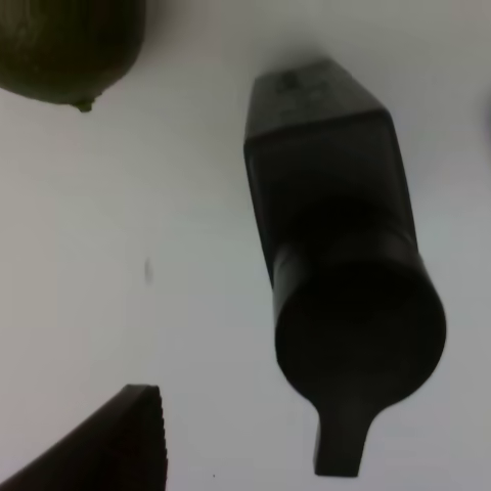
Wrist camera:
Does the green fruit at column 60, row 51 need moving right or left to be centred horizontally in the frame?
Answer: Right
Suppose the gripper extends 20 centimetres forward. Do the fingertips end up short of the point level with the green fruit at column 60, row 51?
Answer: No
